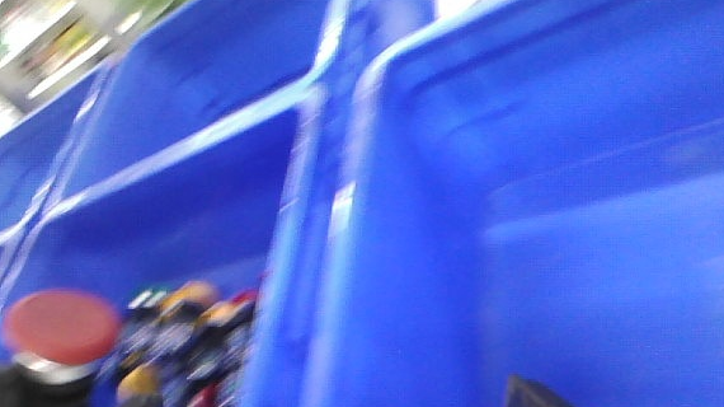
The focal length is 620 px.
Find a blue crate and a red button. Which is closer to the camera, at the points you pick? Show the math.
Blue crate: pixel (532, 225), depth ≈ 48.2 cm
Red button: pixel (69, 327), depth ≈ 21.9 cm
Compare the depths: 21.9 < 48.2
Answer: red button
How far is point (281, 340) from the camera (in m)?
0.361
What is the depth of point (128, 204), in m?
0.646
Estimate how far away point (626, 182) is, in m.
0.452
